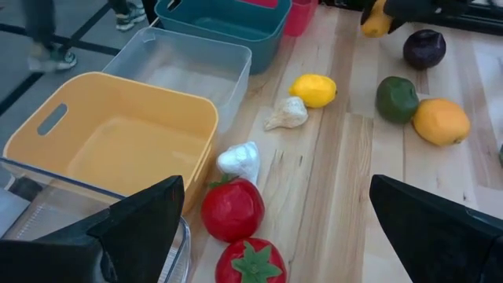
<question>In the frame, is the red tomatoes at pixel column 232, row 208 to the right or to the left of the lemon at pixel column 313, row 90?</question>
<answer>Left</answer>
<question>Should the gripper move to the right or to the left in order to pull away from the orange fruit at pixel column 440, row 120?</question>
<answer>Left</answer>
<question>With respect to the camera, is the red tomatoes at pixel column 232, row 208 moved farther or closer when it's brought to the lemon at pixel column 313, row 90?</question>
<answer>Farther</answer>
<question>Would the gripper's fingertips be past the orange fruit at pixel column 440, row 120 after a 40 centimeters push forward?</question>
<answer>Yes</answer>
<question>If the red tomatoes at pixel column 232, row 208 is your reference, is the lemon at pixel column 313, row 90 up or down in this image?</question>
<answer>Up</answer>
